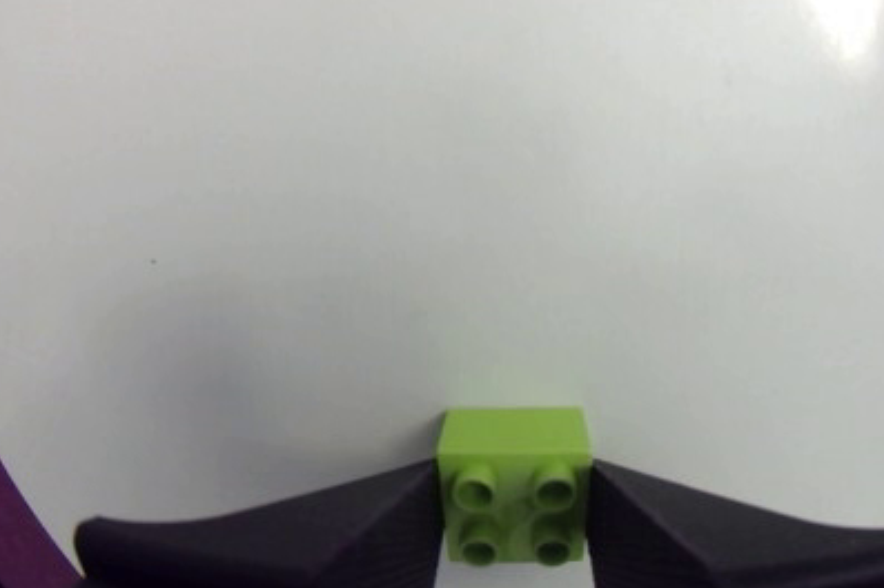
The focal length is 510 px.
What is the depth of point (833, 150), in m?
0.094
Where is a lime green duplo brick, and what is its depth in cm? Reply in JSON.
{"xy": [515, 486], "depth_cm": 9.9}
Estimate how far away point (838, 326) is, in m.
0.108
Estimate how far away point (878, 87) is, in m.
0.088
